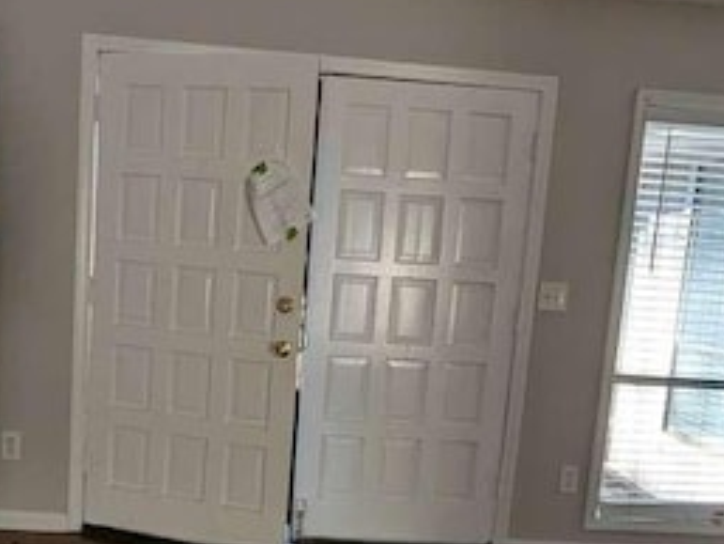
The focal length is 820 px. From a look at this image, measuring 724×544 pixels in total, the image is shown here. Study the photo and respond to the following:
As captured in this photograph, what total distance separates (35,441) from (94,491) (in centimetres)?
33

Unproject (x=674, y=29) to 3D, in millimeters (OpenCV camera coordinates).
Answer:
(1279, -991, 3608)

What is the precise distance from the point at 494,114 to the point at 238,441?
1.71 meters

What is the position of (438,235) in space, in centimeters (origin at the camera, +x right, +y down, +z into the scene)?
(31, -15, 349)

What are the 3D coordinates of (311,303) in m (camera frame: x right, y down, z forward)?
(-0.22, 0.14, 3.44)

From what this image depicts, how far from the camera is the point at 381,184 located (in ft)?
11.2

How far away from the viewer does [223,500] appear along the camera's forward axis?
3300mm

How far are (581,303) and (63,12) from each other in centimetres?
245

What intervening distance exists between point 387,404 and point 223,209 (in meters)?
1.08

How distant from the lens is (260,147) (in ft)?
10.6

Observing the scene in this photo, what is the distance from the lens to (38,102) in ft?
10.6

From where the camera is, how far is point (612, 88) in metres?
3.58

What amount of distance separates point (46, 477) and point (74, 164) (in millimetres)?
1329

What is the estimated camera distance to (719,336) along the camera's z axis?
378 cm

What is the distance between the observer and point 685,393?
378cm

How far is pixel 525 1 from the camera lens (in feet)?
11.5

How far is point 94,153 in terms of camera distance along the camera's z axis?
327 centimetres

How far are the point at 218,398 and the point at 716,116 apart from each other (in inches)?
94.5
